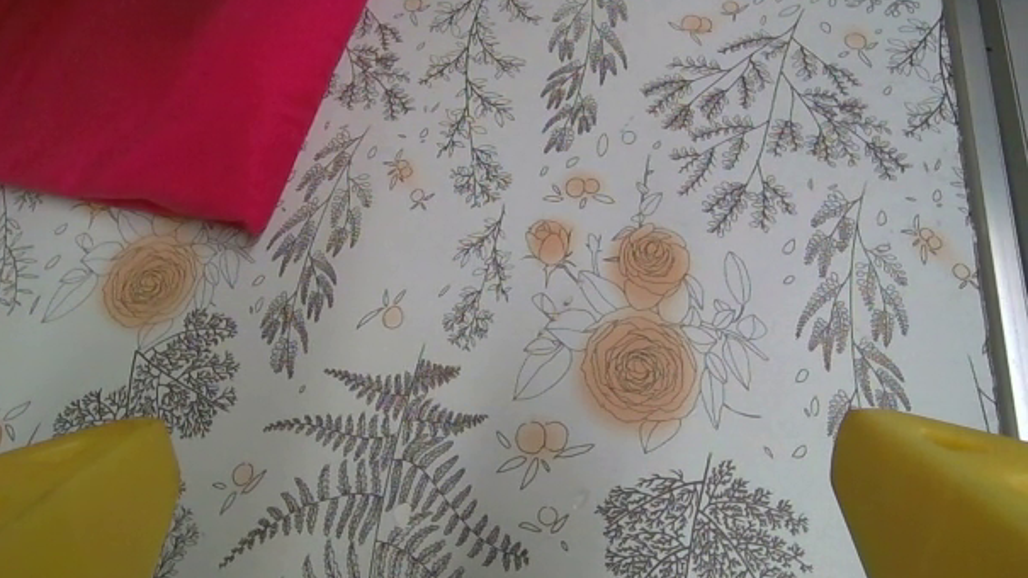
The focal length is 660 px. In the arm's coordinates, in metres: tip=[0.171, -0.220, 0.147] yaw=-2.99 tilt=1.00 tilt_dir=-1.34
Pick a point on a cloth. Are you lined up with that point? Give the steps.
Cloth: pixel (119, 70)
Going straight down, the gripper lands at: (556, 528)
Gap right in the image ≈ -0.189 m
Gap up in the image ≈ 0.191 m
Image right, in the arm's axes = (cos(yaw), sin(yaw)) = (cos(-2.99), sin(-2.99)) = (-0.989, -0.151)
Image up, in the arm's axes = (-sin(yaw), cos(yaw)) = (0.151, -0.989)
Move = gap right × image right + gap up × image up = -0.189 × (-0.989, -0.151) + 0.191 × (0.151, -0.989) = (0.216, -0.160) m
Target = tip + move = (0.171, -0.220) + (0.216, -0.160) = (0.387, -0.380) m
Length of the move = √(0.216² + (-0.160)²) = 0.269 m
Lined up (within 0.02 m)? 0.269 ≥ 0.02, so no
